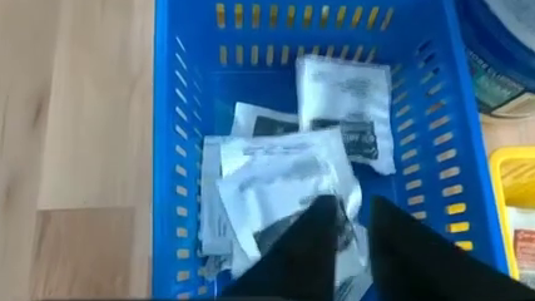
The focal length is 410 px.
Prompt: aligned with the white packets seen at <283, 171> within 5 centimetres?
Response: Yep.

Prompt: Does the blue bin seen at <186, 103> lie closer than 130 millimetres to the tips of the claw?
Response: Yep.

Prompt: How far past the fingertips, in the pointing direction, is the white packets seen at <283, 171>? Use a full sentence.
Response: In the gripper's forward direction, the gap from the tips to the white packets seen at <283, 171> measures 4.5 centimetres.

